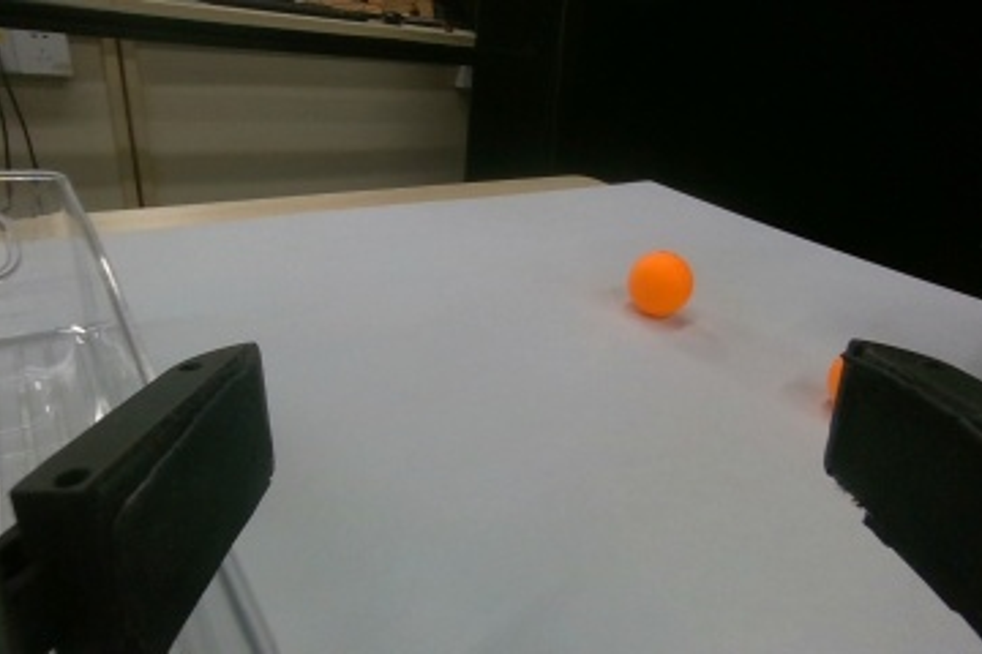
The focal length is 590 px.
**What's the orange ball near (658, 276)'s width? In meters, please. Round it.**
0.04 m

**I want to know how far the orange ball near (658, 276) is from the camera. In meters, please. Round it.**
0.36 m

